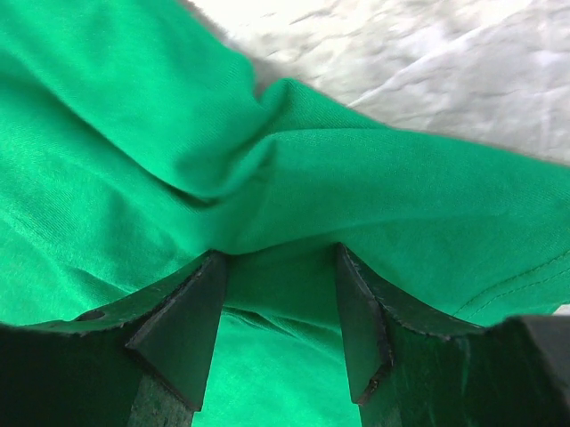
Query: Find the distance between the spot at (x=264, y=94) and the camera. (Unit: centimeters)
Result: It's 12.3 centimeters away.
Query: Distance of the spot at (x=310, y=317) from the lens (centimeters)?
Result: 15.4 centimeters, roughly.
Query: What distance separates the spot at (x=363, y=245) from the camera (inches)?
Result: Roughly 5.6 inches from the viewpoint.
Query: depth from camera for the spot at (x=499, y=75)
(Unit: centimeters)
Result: Looks like 11.9 centimeters.
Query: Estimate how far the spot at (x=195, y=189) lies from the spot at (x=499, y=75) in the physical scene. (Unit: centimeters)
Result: Just about 11.4 centimeters.
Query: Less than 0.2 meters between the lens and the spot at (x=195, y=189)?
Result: Yes.
